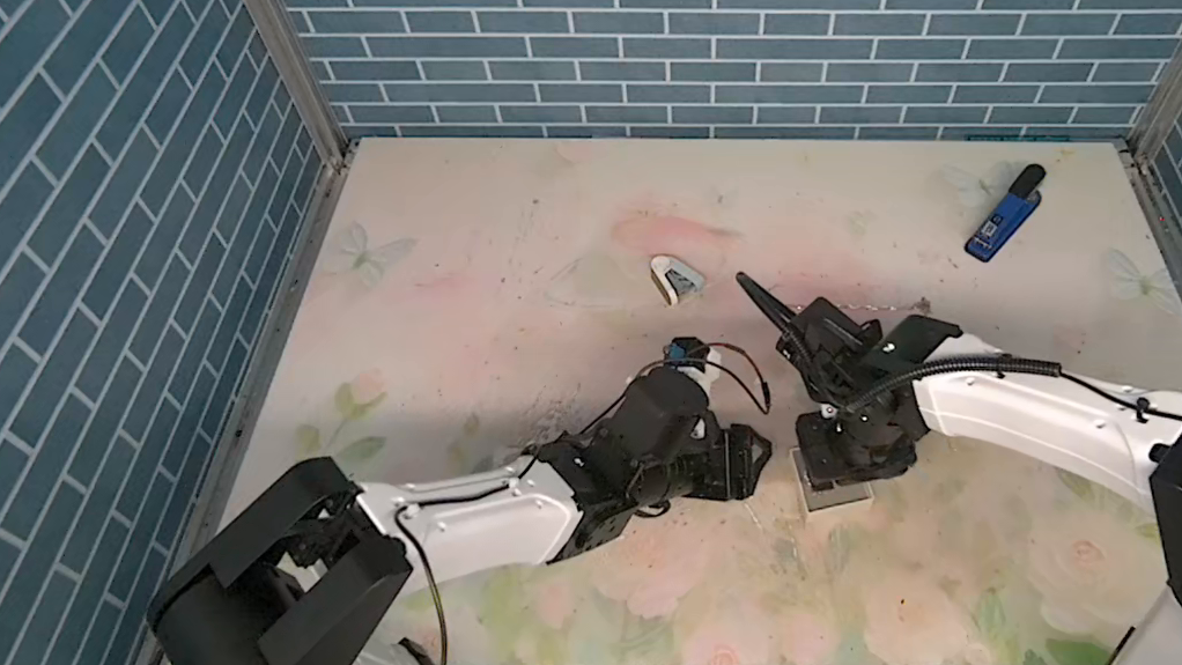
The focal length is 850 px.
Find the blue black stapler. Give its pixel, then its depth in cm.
(995, 233), 110.2 cm
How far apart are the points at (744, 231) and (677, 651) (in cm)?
52.2
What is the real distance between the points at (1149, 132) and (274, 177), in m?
1.224
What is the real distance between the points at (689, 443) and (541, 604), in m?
0.235
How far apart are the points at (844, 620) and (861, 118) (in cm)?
69.0
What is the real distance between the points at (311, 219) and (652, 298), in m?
0.524
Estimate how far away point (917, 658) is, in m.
0.807
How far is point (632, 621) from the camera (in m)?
0.827
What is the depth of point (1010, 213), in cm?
111.8
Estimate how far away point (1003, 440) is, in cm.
58.0
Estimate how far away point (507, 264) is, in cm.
109.8
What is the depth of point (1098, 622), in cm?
83.5
